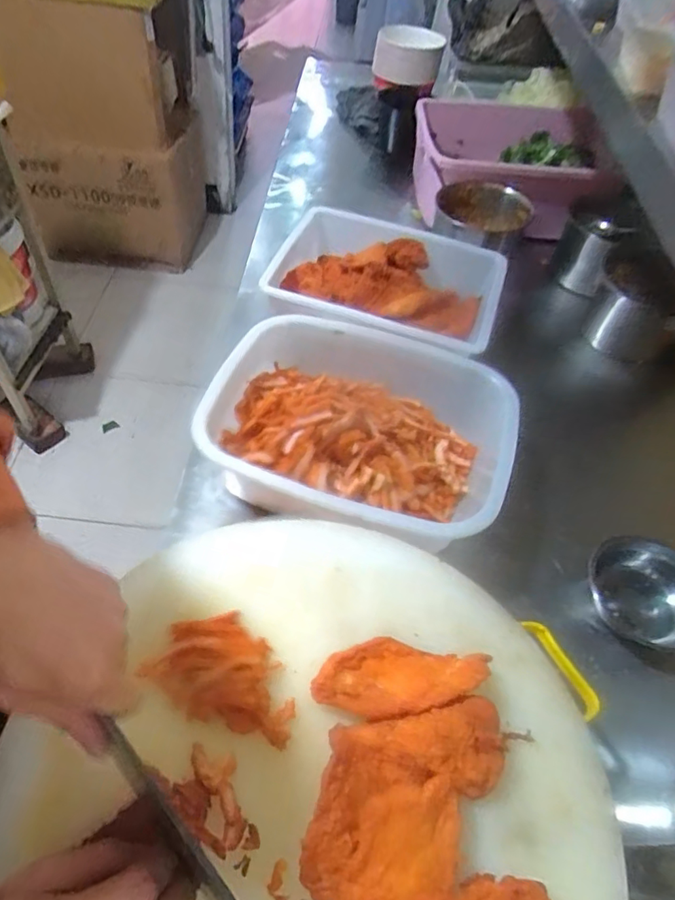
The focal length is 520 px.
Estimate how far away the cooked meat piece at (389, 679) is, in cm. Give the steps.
Opposite edges: (313, 679), (486, 679)
True size ≈ 12.7 cm
Apparent size = 486 − 313 = 173 px
Depth = focal length × true size ÷ apparent size = 520 × 12.7 ÷ 173 = 38.2 cm
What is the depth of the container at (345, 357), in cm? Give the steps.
Opposite edges: (203, 394), (513, 470)
True size ≈ 36.8 cm
Apparent size = √((513 − 203)² + (470 − 394)²) = 319 px
Depth = focal length × true size ÷ apparent size = 520 × 36.8 ÷ 319 = 60.0 cm
